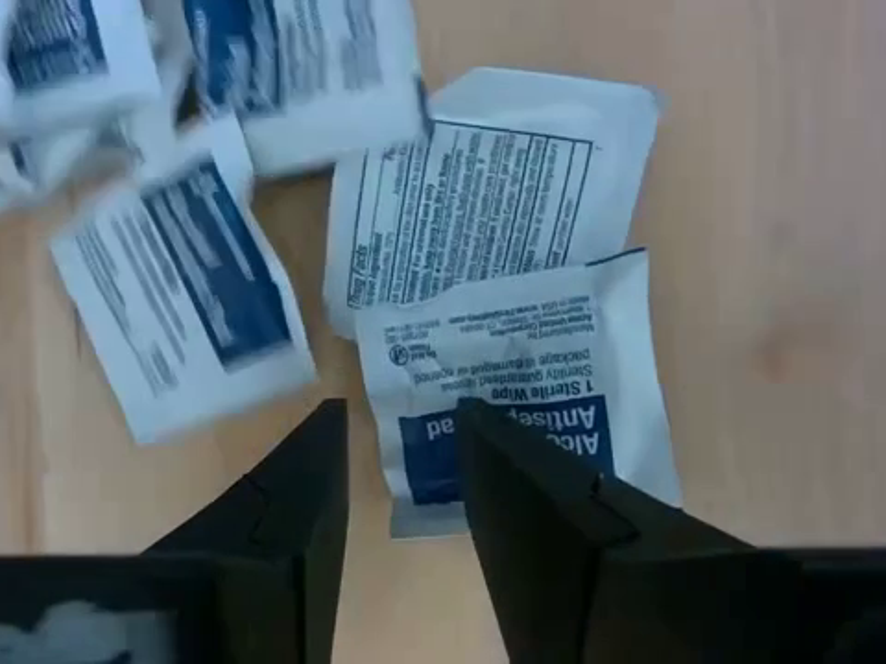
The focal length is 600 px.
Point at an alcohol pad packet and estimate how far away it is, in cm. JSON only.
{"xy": [179, 286], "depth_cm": 11.7}
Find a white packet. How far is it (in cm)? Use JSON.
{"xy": [532, 342], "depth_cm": 10.0}
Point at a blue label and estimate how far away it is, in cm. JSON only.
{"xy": [56, 45], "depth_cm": 11.1}
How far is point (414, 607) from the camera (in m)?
0.12
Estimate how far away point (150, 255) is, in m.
0.12
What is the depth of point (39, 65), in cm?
11.1
